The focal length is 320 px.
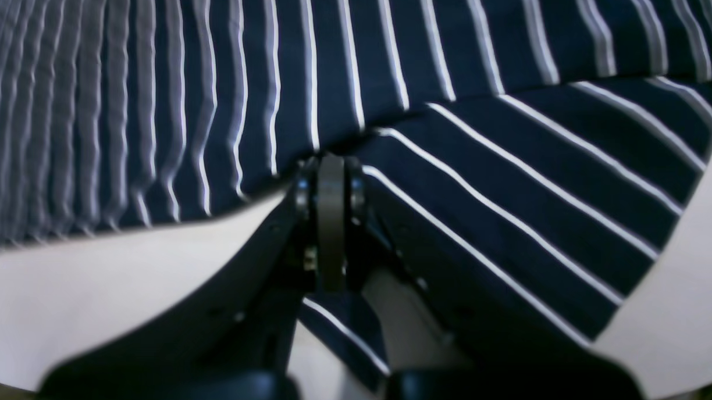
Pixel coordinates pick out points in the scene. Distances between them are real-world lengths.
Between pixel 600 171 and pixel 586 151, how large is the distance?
0.044 ft

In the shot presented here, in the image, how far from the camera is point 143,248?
0.240 m

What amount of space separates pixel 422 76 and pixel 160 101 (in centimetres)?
20.6

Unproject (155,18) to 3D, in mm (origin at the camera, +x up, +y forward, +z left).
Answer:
(152, 266, 167)

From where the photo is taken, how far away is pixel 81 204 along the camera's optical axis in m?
0.258

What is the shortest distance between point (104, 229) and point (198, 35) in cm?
16.9

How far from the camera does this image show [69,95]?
279mm

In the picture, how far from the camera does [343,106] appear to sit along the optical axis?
215 millimetres

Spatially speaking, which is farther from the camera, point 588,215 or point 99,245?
point 99,245

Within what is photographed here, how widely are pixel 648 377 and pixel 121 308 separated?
0.332m

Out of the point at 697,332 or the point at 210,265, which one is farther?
the point at 210,265

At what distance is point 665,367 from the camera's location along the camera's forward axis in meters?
0.156

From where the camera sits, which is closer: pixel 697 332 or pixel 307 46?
pixel 697 332

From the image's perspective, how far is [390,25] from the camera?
220 mm

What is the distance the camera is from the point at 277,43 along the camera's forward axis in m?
0.238

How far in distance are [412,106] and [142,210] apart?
214 mm

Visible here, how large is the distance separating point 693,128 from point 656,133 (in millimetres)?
20

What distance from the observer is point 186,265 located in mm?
230

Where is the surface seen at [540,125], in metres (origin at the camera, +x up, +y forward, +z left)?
(0.044, 0.187, -0.109)

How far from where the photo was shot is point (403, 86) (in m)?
0.209

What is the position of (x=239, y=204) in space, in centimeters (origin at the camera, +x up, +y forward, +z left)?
(-0.3, 22.4, 8.1)
